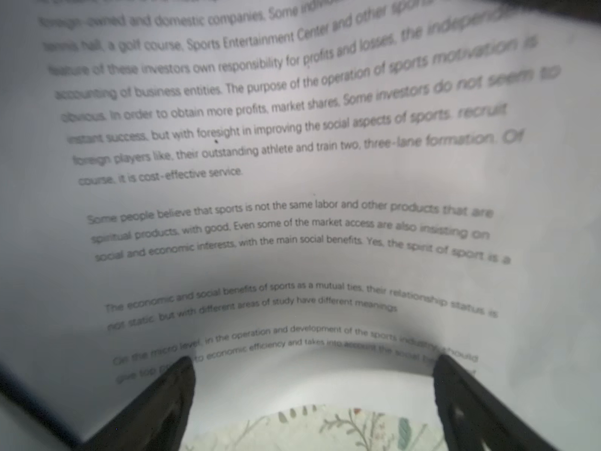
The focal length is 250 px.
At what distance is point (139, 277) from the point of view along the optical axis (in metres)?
0.093

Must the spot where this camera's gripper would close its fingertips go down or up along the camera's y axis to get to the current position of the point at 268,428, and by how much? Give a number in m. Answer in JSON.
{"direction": "down", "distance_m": 0.040}

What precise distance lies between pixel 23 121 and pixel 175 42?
4.8 centimetres

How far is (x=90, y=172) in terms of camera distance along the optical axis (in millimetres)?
83

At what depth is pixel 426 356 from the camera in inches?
3.92

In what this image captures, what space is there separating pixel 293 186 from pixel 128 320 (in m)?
0.074

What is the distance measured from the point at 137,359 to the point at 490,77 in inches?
5.55

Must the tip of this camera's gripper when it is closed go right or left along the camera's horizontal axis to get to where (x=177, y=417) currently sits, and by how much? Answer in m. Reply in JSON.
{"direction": "left", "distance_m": 0.045}

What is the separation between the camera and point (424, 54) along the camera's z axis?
0.067 metres

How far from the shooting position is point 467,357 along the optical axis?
9.5 centimetres

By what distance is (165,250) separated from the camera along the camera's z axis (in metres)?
0.092

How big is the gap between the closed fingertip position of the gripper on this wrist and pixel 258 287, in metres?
0.036

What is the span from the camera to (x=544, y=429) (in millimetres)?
98

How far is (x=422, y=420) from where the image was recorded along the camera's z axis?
0.386 ft

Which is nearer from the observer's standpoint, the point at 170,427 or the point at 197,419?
the point at 170,427

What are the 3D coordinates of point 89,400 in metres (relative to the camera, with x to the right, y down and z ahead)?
(-0.076, 0.059, 0.095)

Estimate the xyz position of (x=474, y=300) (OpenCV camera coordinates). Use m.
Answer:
(0.063, 0.025, 0.087)

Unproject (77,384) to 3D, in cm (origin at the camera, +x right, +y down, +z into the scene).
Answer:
(-7.8, 5.2, 9.3)

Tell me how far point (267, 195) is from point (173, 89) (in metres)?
0.042

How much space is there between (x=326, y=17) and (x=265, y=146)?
0.131 ft

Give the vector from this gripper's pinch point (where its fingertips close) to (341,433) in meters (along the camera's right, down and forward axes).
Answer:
(0.018, 0.055, 0.043)

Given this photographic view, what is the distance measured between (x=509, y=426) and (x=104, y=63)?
143 millimetres

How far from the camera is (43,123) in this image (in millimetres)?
78

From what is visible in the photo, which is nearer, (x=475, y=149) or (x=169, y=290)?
(x=475, y=149)
